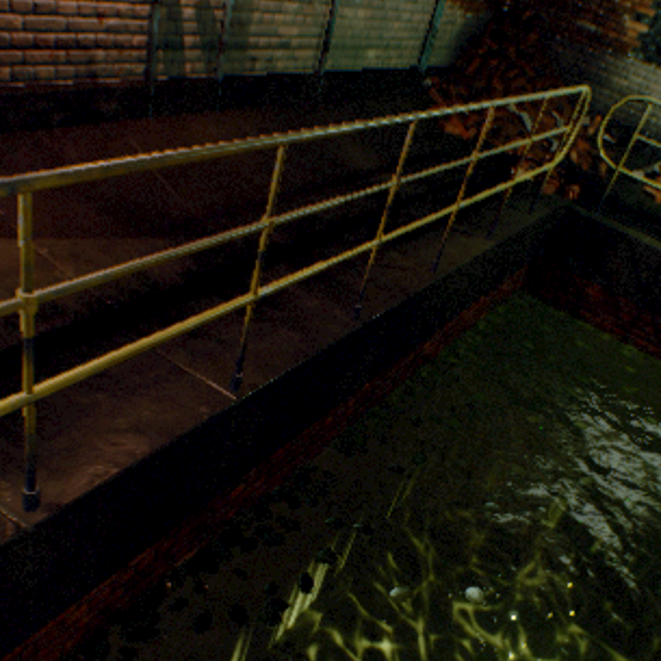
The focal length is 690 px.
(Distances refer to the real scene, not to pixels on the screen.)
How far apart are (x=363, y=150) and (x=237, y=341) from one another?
3.71 meters

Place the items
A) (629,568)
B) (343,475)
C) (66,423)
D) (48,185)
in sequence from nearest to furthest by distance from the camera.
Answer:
(48,185) → (66,423) → (343,475) → (629,568)

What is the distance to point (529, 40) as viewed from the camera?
10133mm

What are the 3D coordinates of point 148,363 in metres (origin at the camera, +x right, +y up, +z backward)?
(-0.94, -0.20, -3.70)

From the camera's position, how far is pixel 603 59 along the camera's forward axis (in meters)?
9.86

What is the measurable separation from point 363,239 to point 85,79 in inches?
88.8

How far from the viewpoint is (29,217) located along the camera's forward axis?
6.93 ft

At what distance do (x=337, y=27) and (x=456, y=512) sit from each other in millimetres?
6574

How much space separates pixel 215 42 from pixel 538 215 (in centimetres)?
380

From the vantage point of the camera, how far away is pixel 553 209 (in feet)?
26.8

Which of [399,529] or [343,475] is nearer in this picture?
[343,475]

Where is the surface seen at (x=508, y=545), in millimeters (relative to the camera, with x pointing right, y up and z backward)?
(2643, -3198, -9748)

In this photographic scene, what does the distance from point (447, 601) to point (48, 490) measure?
741 cm

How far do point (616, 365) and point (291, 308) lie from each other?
222 inches

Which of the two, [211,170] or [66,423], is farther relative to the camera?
[211,170]

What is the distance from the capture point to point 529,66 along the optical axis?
10.1 m

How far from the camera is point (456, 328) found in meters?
7.21

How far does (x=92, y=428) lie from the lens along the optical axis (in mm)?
3171

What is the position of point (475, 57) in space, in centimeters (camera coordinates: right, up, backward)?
(199, 356, -989)

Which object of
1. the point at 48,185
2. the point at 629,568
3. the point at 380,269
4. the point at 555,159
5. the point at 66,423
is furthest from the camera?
the point at 629,568

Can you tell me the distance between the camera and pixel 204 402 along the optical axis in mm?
3530

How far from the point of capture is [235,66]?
20.2 ft
